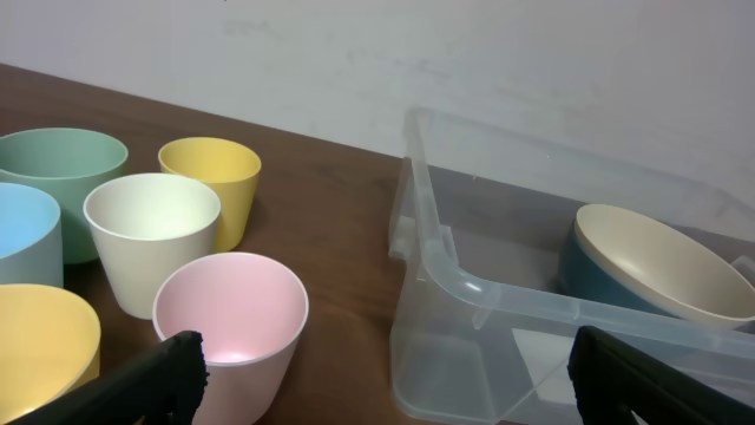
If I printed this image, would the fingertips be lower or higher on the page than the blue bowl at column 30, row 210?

lower

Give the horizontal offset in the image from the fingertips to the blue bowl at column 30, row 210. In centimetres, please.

21.3 to the left

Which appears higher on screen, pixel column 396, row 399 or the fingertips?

the fingertips

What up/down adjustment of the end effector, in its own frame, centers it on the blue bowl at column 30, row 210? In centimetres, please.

2.8 down

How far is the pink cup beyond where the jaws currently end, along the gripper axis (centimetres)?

11.9

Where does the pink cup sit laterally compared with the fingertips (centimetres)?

9.2 to the left

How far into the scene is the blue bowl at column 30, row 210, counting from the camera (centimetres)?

23.1

